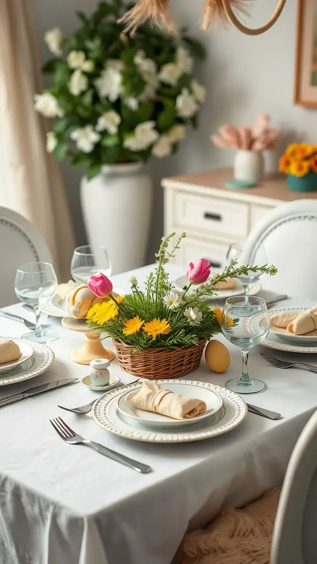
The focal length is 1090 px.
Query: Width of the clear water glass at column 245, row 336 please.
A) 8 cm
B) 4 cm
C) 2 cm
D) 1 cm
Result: A
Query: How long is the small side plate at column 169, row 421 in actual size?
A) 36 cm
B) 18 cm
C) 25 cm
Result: B
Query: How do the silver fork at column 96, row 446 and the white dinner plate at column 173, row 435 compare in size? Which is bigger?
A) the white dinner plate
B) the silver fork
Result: A
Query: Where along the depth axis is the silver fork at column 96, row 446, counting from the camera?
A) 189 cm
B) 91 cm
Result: A
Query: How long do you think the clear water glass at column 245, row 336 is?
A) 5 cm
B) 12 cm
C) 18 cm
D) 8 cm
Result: C
